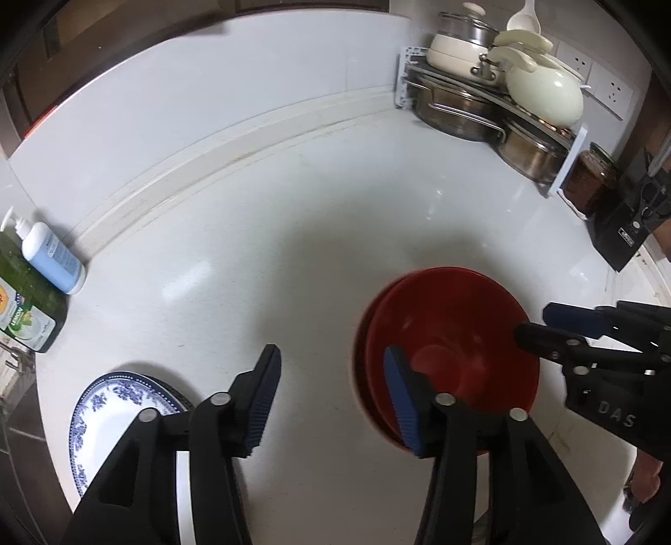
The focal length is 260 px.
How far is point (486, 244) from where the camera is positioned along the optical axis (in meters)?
0.264

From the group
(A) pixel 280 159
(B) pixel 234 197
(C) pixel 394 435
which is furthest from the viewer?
(A) pixel 280 159

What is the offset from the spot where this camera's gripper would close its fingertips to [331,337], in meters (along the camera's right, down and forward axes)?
(-0.001, 0.010, 0.083)

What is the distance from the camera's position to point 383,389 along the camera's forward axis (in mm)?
126

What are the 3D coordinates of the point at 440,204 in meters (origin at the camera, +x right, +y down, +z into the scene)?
(0.136, -0.101, 0.296)

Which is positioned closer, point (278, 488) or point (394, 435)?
point (394, 435)

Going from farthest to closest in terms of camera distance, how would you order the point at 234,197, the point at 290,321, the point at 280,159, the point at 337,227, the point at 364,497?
the point at 280,159
the point at 234,197
the point at 337,227
the point at 290,321
the point at 364,497

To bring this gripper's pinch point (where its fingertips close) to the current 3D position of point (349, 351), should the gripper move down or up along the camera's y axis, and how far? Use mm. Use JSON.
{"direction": "down", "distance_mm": 20}

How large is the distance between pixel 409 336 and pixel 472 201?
0.792ft

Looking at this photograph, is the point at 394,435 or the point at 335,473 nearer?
the point at 394,435

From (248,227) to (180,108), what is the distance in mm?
211

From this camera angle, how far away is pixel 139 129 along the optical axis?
0.739ft

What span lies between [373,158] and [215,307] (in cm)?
29.9

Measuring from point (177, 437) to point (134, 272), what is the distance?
0.941 feet

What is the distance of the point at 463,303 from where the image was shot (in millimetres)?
165

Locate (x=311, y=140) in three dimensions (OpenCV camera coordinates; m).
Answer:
(-0.036, -0.241, 0.384)

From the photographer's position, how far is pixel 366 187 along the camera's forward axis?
12.34 inches

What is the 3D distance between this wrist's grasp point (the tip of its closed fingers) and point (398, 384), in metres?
0.049

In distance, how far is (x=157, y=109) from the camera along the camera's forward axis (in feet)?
0.734

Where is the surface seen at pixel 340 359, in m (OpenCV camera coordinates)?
(0.006, 0.061, 0.203)

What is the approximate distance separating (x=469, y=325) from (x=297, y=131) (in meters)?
0.400

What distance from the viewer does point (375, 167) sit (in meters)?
0.338

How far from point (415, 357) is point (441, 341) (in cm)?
2.4

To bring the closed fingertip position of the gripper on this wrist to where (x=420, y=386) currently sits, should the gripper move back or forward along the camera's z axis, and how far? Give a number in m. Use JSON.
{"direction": "back", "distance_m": 0.051}

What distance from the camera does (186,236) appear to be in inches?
11.02

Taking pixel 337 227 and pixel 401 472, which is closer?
pixel 401 472

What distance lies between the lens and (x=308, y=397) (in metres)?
0.188
